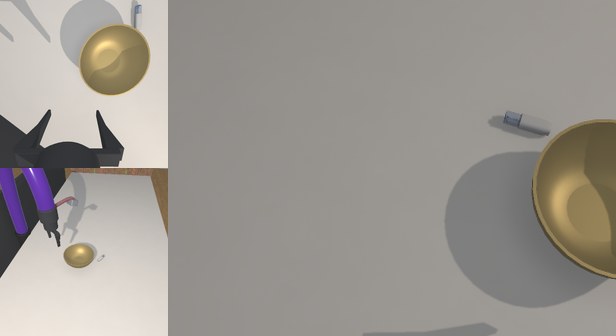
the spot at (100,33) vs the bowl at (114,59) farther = The bowl at (114,59)
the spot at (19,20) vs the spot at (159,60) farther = The spot at (159,60)
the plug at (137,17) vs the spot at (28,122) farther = The spot at (28,122)
